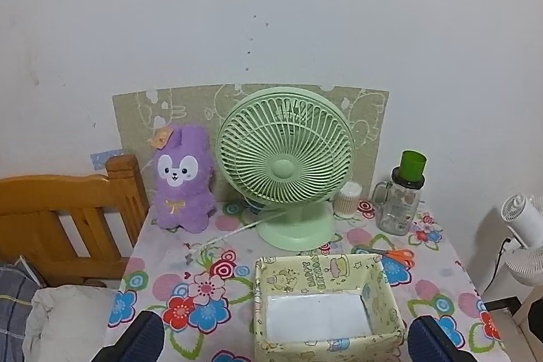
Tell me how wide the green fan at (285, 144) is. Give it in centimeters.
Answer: 21.4 cm
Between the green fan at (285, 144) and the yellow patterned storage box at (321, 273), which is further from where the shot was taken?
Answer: the yellow patterned storage box
